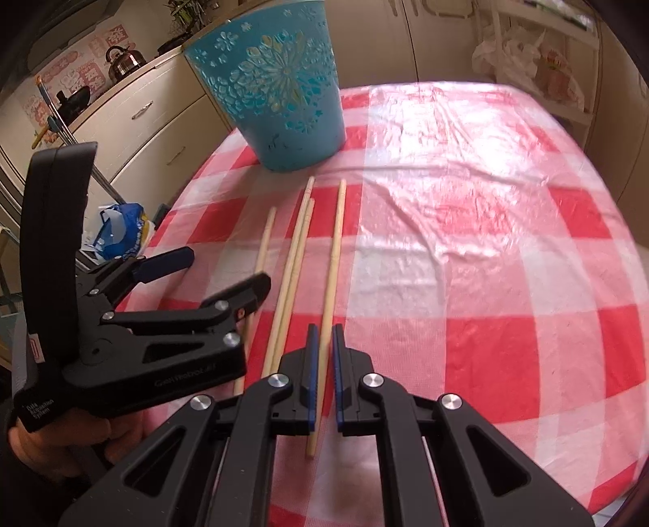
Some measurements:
- quick check: the spot at pixel (522, 321) or the spot at pixel (276, 150) closer to cam?
(A) the spot at pixel (276, 150) (B) the spot at pixel (522, 321)
- (B)
- From the camera, how far is the spot at pixel (237, 95)?
(A) 1.2 inches (B) 6.1 inches (C) 3.6 inches (D) 2.1 inches
- (B)
- What's the camera depth reading for the spot at pixel (239, 381)?
(A) 10.5 inches (B) 5.1 inches (C) 2.5 inches (D) 21.5 inches
- (B)
- How much distance separates the camera from the spot at pixel (230, 288)?
(A) 5.1 inches (B) 2.4 inches (C) 3.5 inches (D) 7.5 inches
- (A)
